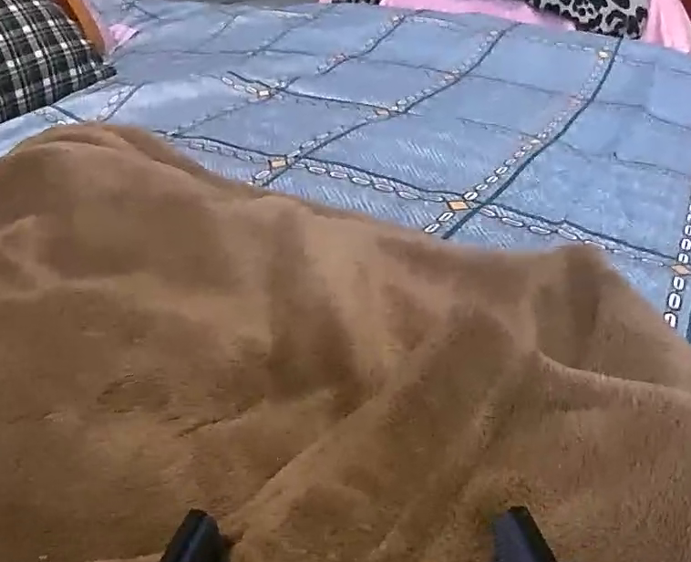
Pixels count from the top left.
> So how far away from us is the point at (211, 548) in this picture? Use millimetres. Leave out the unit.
102
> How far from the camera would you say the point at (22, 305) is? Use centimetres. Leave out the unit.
20.4
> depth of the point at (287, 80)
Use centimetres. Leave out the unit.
54.2
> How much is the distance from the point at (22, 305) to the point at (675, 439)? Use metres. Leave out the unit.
0.232
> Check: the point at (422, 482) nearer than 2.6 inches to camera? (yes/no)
No
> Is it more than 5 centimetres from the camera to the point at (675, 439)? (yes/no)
Yes
